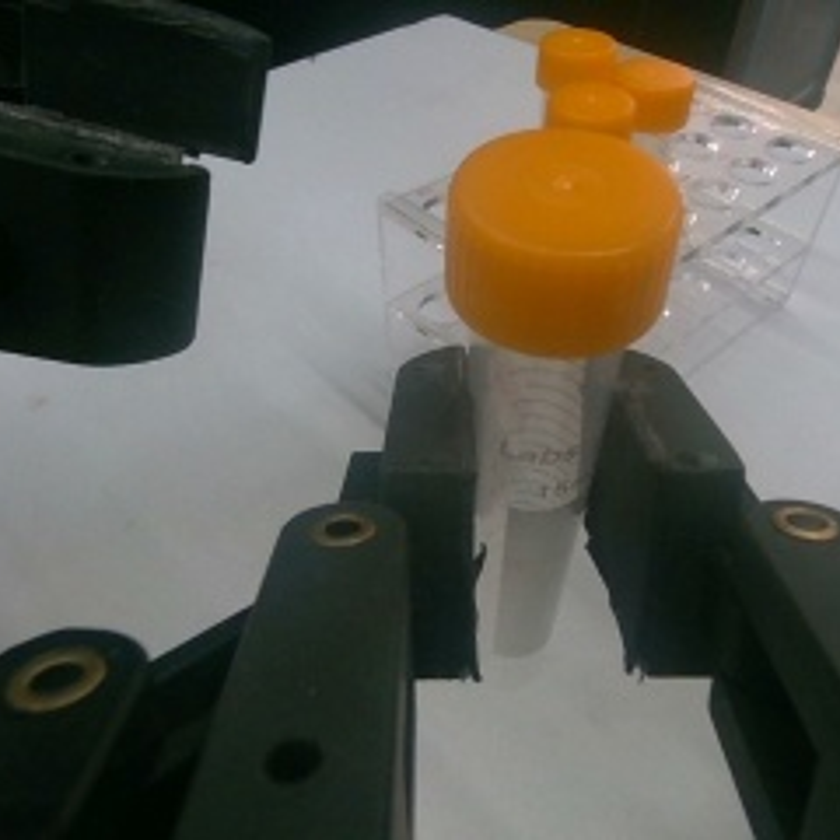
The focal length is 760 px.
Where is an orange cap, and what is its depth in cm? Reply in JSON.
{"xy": [565, 201], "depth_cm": 5.9}
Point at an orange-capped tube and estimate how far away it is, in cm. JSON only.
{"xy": [575, 50], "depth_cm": 19.4}
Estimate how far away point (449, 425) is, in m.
0.082
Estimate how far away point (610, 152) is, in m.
0.064
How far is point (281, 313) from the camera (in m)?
0.307
